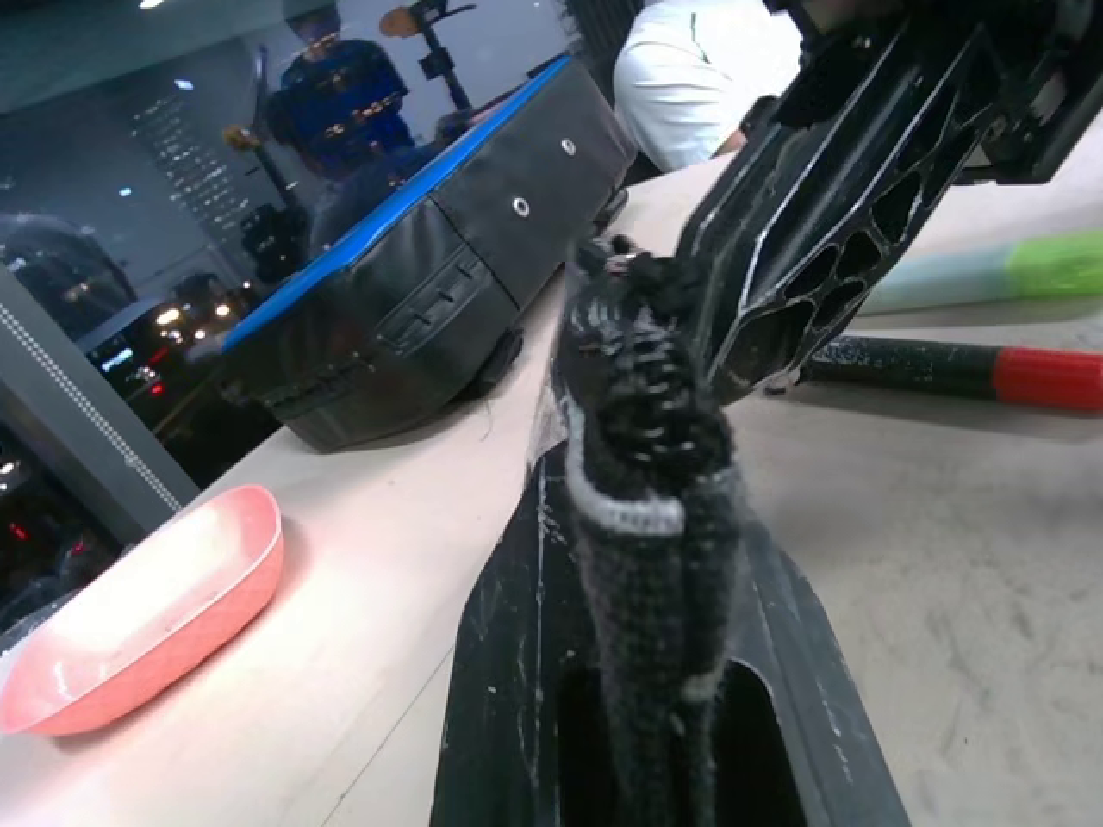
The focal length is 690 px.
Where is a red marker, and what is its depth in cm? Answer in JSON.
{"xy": [964, 367], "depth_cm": 22.9}
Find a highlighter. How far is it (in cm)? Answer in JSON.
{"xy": [1015, 267], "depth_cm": 26.0}
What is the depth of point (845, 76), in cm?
10.7
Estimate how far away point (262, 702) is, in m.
0.300
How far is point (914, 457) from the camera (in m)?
0.220
